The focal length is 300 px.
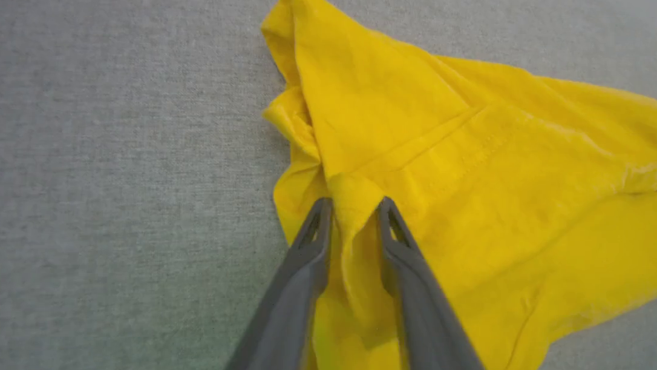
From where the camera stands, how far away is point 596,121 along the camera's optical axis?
18.3 cm

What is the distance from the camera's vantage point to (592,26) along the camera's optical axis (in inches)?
9.37

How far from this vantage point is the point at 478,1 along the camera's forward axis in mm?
201

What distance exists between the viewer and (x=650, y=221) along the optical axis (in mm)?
174

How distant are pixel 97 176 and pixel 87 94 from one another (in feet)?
0.115

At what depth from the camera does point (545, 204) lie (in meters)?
0.132

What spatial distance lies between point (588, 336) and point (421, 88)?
164 millimetres

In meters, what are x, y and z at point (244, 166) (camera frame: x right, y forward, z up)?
(-0.035, 0.125, 0.008)

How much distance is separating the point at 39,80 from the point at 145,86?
39 mm

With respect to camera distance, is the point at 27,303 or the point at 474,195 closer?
the point at 27,303

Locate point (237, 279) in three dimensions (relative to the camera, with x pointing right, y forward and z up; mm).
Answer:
(-35, 114, -36)

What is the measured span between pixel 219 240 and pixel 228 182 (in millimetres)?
23

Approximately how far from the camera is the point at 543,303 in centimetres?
13.2

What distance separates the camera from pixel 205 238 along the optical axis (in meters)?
0.115

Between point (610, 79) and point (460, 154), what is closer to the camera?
point (460, 154)

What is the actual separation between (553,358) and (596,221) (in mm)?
81

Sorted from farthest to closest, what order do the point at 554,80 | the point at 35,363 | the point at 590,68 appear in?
the point at 590,68 > the point at 554,80 > the point at 35,363

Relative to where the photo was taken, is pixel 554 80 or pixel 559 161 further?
pixel 554 80

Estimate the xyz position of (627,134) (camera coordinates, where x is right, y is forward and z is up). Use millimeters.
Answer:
(211, 189, 36)

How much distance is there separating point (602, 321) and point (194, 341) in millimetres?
206

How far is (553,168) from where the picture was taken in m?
0.140

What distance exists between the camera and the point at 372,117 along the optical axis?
0.428 ft

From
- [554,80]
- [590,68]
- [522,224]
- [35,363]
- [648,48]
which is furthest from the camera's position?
[648,48]
